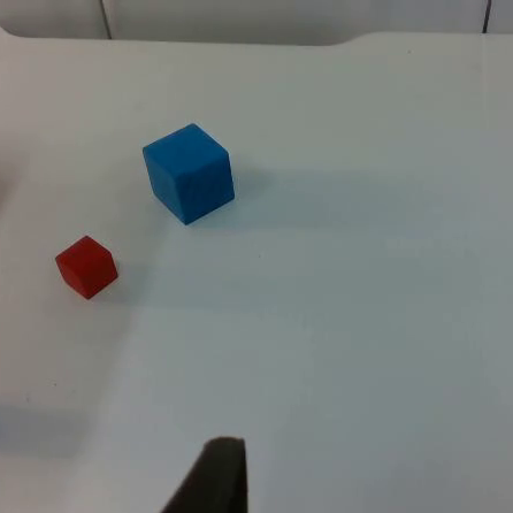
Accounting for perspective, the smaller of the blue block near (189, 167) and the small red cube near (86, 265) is the small red cube.
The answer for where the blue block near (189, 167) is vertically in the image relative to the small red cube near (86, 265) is up.
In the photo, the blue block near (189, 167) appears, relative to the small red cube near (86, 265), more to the right.
